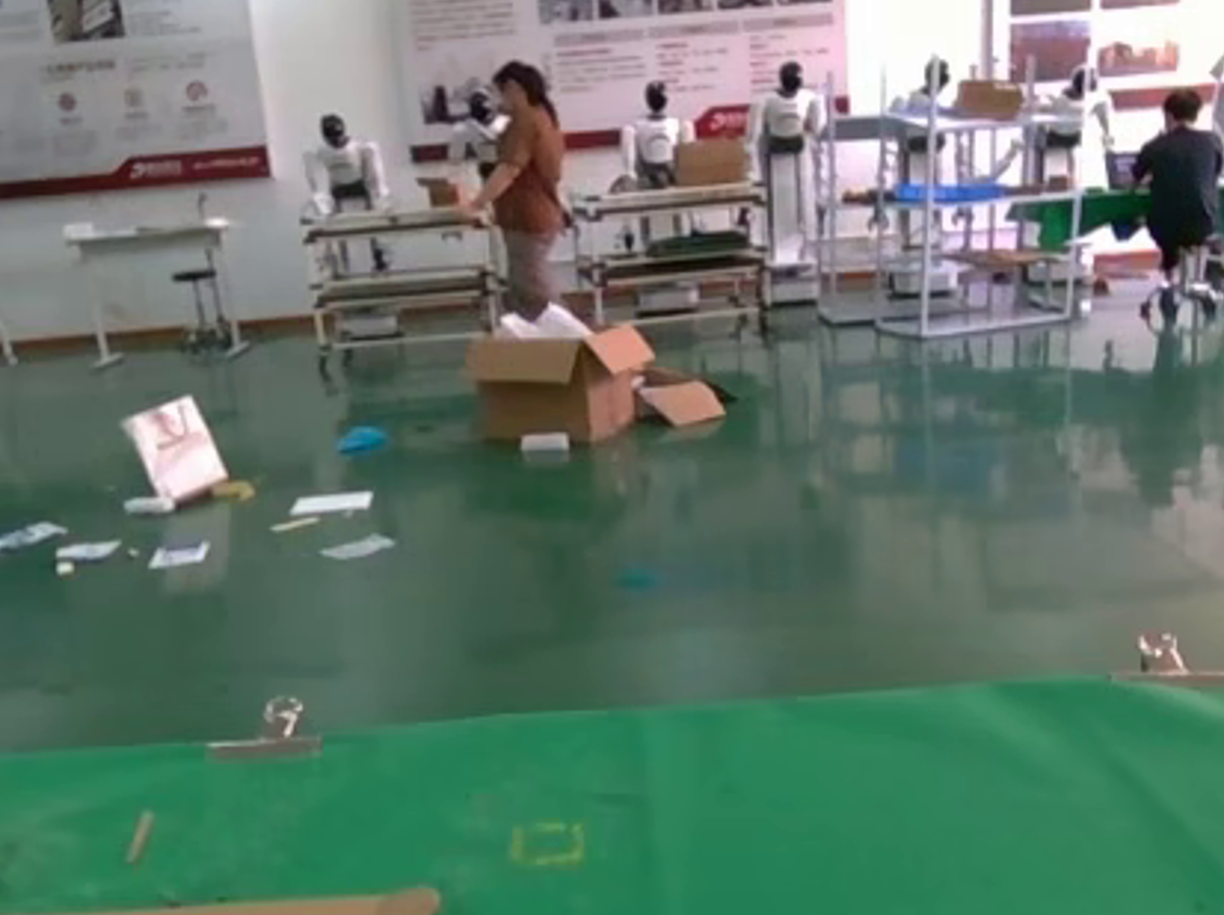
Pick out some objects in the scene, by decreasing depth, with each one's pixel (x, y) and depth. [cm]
white desk: [205, 235], 706.6 cm
white humanoid robot: [345, 173], 698.0 cm
white humanoid robot: [783, 128], 685.8 cm
open brown cardboard box: [706, 161], 680.3 cm
white humanoid robot: [1080, 149], 643.5 cm
open brown cardboard box: [579, 389], 429.6 cm
small cardboard scrap: [182, 460], 399.9 cm

